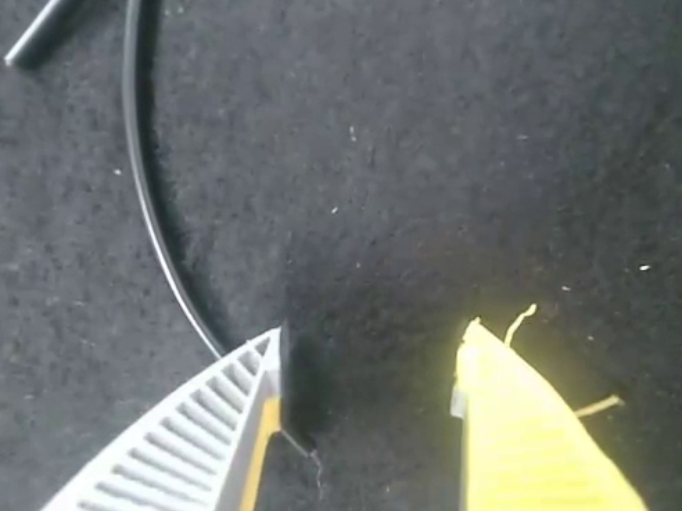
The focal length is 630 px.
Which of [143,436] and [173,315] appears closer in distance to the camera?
[143,436]

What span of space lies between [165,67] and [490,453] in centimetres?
9.2

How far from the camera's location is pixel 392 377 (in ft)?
0.436

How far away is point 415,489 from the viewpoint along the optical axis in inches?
5.36

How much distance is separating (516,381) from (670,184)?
0.058m

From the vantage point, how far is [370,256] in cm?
13.0

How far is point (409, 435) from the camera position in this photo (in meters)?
0.135

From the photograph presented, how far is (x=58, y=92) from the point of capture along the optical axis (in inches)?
4.85

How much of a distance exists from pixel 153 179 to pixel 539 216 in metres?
0.079

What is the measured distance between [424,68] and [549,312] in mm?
57

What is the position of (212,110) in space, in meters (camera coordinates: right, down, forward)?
(-0.025, -0.029, 0.125)

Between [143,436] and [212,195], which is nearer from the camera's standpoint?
[143,436]

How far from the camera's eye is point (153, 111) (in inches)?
4.89

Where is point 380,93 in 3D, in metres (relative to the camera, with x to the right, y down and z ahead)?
(0.008, -0.032, 0.126)

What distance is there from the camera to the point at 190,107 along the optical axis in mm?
125

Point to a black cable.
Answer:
(150, 201)

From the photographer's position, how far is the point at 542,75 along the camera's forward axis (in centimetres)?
12.7
